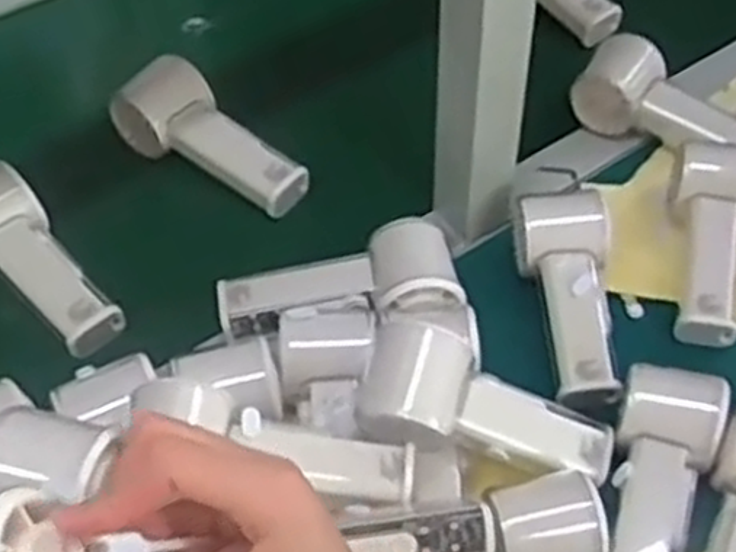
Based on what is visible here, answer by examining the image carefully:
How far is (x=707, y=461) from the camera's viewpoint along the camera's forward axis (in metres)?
0.577

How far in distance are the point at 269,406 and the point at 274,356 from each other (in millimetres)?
34

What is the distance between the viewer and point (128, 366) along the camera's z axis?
23.39 inches

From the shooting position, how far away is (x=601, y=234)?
67.2cm

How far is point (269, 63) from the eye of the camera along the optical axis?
1041mm

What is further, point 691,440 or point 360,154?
point 360,154

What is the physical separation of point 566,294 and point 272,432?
0.221 metres

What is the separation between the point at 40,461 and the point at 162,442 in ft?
0.753

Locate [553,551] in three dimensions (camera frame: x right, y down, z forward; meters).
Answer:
(0.099, 0.147, 0.533)

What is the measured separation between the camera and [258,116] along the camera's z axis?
1.006 m

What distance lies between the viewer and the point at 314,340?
2.015ft

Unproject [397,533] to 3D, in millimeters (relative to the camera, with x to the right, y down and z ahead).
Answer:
(15, 130, 509)

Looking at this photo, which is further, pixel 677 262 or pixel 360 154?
pixel 360 154

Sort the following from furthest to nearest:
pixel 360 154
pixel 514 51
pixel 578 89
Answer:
pixel 360 154 → pixel 578 89 → pixel 514 51

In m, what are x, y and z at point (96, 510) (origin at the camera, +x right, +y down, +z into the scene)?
(-0.083, 0.072, 0.316)

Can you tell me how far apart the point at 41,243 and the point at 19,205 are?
30 millimetres

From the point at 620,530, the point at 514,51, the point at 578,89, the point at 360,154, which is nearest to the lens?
the point at 620,530

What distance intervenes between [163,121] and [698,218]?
0.388m

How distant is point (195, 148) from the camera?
0.759 m

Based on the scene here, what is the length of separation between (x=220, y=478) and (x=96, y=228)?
634mm

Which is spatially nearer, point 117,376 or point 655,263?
point 117,376

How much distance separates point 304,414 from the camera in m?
0.608

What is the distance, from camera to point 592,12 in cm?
87.2
